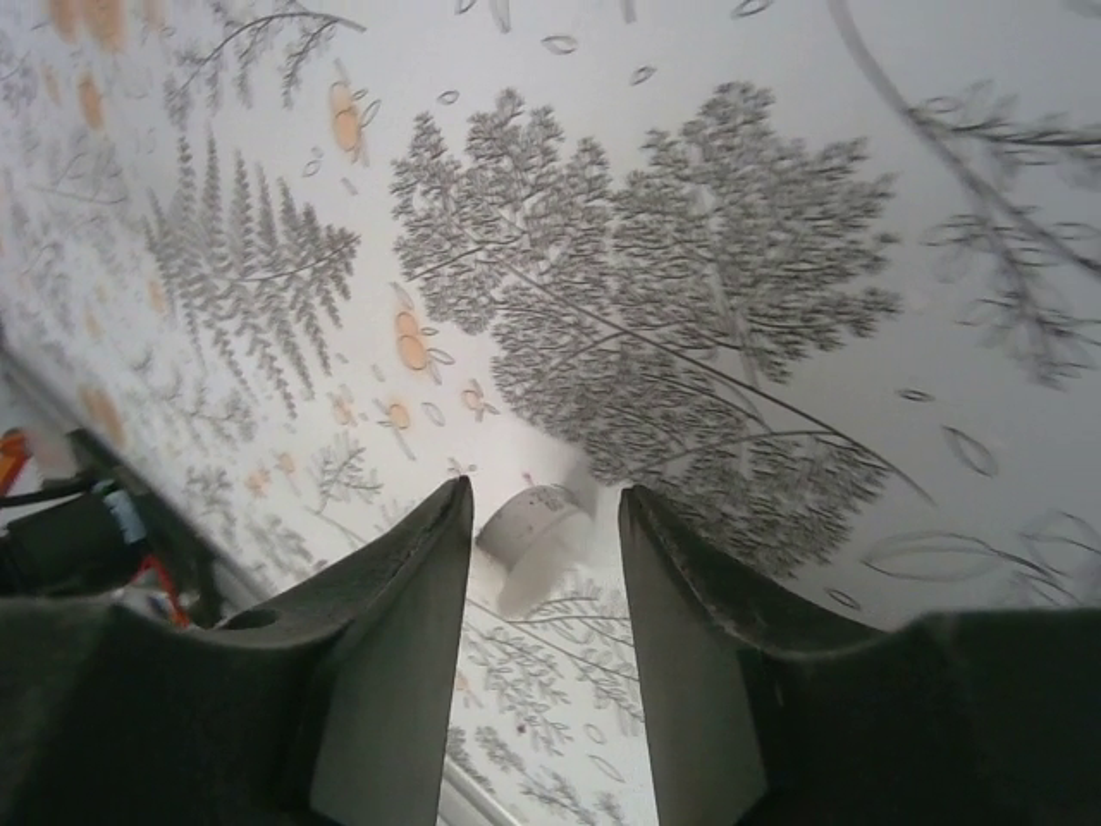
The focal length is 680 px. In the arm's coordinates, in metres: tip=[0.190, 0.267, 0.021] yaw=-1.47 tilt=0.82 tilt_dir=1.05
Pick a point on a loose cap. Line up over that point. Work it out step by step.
Loose cap: pixel (537, 532)
Spot straight below the gripper: (545, 497)
Gap right in the image ≈ 0.002 m
Gap up in the image ≈ -0.005 m
Image right, in the arm's axes = (cos(yaw), sin(yaw)) = (cos(-1.47), sin(-1.47)) = (0.101, -0.995)
Image up, in the arm's axes = (-sin(yaw), cos(yaw)) = (0.995, 0.101)
Move = gap right × image right + gap up × image up = 0.002 × (0.101, -0.995) + (-0.005) × (0.995, 0.101) = (-0.005, -0.002) m
Target = tip + move = (0.190, 0.267) + (-0.005, -0.002) = (0.185, 0.265) m
Distance to move = √((-0.005)² + (-0.002)²) = 0.005 m
Lined up before moving (within 0.02 m)? 0.005 < 0.02, so yes
